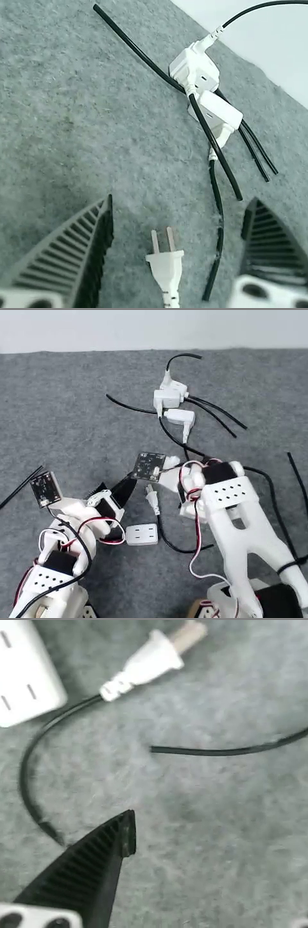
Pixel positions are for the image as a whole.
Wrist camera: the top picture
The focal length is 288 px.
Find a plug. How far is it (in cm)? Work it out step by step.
Position in the image: (165, 262)
Opposite edges: (149, 265), (181, 268)
Size in the image = √((181 − 149)² + (268 − 265)²) = 32 px
True size ≈ 1.9 cm
Depth = focal length × true size ÷ size in the image = 288 × 1.9 ÷ 32 = 17.1 cm
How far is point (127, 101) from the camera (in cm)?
20.9
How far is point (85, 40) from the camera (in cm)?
20.8
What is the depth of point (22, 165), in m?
0.15
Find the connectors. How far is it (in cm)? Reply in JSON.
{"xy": [194, 70], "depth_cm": 26.1}
